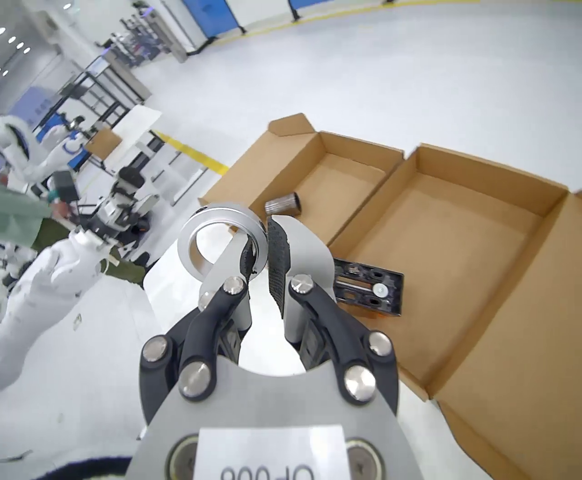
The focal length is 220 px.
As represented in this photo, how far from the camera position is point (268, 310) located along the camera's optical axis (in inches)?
16.78

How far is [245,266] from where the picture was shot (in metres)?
0.11

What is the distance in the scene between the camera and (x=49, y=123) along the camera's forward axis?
3.36m

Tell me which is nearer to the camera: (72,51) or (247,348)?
(247,348)

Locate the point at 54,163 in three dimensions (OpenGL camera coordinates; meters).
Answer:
(-1.552, 0.465, -1.383)

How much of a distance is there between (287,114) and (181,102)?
2.52 meters

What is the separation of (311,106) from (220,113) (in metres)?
1.25

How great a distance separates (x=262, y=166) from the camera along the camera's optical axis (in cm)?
61.8

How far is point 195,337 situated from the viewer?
0.07 metres

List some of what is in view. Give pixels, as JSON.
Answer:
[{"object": "silver ring", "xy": [227, 212]}]

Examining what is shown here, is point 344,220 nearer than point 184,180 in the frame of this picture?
Yes

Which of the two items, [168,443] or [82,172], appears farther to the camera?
[82,172]

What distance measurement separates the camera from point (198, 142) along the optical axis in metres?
2.35

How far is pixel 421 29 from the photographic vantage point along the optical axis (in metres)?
1.46

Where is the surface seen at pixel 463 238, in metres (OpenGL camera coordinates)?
(0.279, -0.011, -0.323)

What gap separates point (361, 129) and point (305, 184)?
1.02 metres

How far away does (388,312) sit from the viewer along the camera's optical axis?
28.9cm

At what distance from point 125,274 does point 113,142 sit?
109.1 centimetres
